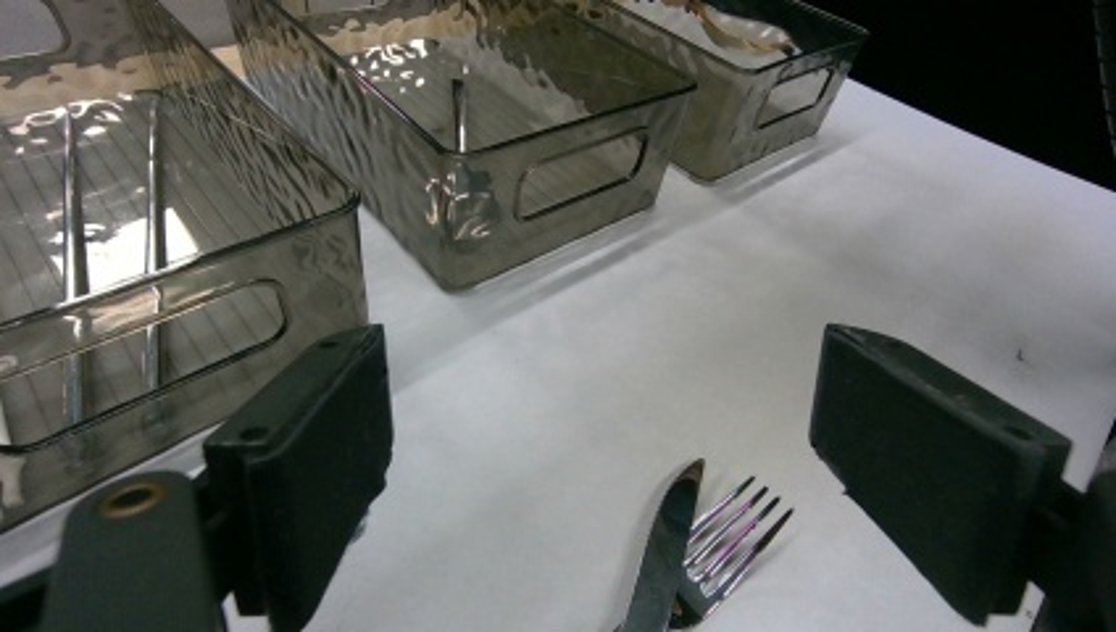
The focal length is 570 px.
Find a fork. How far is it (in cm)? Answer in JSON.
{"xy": [722, 556], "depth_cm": 20.3}
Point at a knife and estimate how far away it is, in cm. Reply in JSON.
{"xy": [661, 567], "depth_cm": 19.2}
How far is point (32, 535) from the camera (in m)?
0.176
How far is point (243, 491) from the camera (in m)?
0.062
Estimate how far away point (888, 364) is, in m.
0.080
